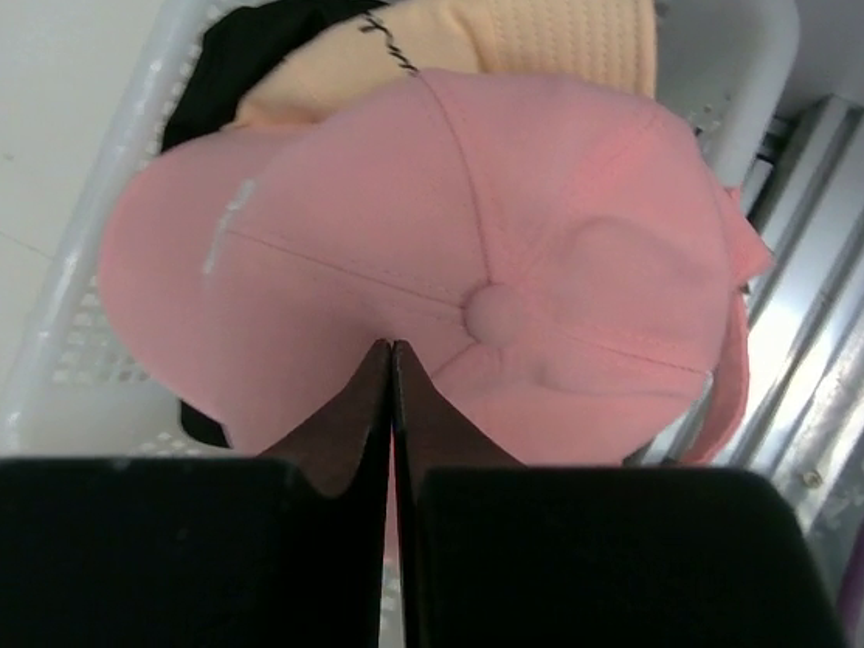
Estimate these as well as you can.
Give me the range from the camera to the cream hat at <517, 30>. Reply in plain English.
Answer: The distance between the camera and the cream hat at <517, 30> comes out to 230 mm.
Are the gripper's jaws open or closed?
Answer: Closed, or very nearly
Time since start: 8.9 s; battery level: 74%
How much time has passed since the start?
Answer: 8.9 s have passed since the start.
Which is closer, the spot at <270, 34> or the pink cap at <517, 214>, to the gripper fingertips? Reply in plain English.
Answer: Of the pink cap at <517, 214> and the spot at <270, 34>, the fingertips are closer to the pink cap.
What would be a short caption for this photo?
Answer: Gripper above a pink cap
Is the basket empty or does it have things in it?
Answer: It has things in it
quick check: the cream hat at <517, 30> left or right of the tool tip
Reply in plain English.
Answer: With the gripper as reference, the cream hat at <517, 30> sits to the right.
